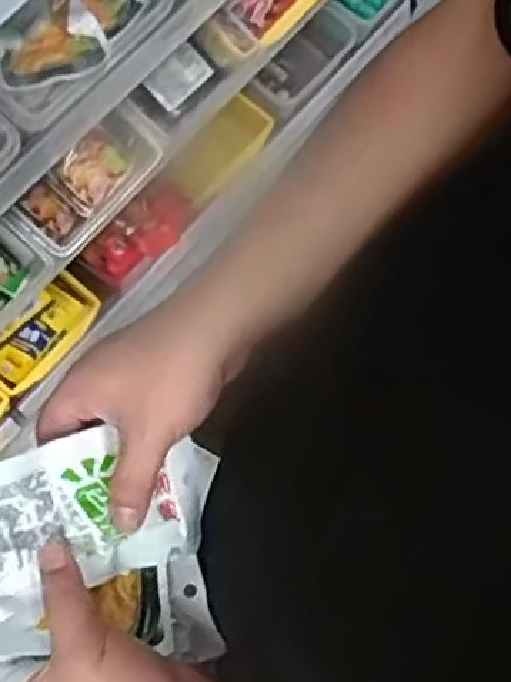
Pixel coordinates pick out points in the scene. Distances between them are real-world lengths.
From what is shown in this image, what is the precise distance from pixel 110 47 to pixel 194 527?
36.8cm

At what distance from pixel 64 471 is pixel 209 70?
66.9 cm

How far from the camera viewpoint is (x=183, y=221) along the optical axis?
1.196 meters

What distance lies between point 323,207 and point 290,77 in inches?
38.14

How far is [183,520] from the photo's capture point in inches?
19.70

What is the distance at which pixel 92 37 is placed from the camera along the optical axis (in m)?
0.655

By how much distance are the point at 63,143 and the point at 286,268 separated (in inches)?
16.12

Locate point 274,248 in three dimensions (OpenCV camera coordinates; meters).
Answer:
(0.009, -0.047, 0.449)

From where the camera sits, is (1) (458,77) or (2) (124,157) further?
(2) (124,157)

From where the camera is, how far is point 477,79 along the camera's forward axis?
0.383 meters

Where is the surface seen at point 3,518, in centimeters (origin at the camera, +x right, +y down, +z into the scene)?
(-13.1, 9.2, 45.2)

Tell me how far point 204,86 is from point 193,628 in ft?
2.283

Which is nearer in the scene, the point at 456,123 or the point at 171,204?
the point at 456,123

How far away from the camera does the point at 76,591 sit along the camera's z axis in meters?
0.437

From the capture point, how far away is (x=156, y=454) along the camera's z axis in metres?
0.464

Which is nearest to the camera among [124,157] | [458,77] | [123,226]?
[458,77]

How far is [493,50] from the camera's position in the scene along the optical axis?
37.6cm

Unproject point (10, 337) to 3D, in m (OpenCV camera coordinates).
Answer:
(-0.336, -0.005, 1.187)

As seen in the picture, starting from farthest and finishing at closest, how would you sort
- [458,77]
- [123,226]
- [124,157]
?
[123,226]
[124,157]
[458,77]

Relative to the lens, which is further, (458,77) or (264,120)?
(264,120)

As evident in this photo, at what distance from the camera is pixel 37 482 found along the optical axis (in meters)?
0.465

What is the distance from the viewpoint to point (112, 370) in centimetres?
47.1

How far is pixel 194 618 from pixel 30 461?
0.416 ft
